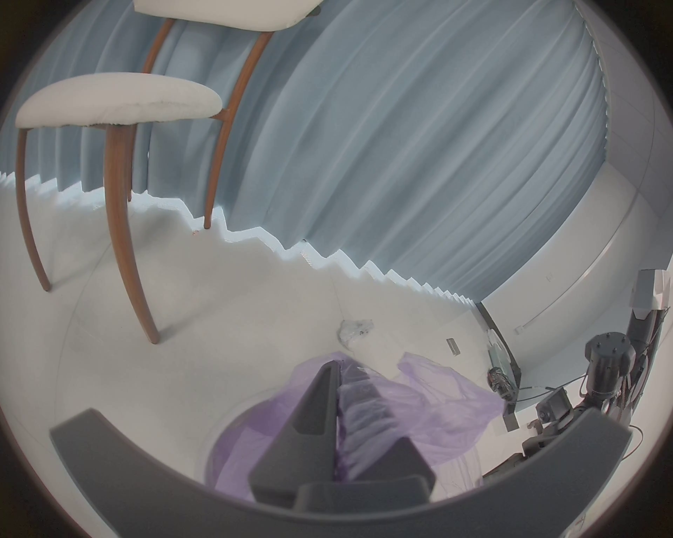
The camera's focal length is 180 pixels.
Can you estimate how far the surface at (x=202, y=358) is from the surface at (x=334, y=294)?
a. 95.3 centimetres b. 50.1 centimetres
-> b
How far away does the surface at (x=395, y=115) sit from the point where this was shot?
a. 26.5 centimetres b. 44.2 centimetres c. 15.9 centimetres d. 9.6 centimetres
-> b
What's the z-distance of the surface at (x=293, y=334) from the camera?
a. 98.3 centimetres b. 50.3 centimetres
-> b
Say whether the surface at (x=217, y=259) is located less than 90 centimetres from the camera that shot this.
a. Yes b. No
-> a
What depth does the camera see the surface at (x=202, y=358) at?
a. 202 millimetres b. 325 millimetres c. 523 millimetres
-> b
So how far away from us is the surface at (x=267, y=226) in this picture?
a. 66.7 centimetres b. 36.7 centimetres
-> a
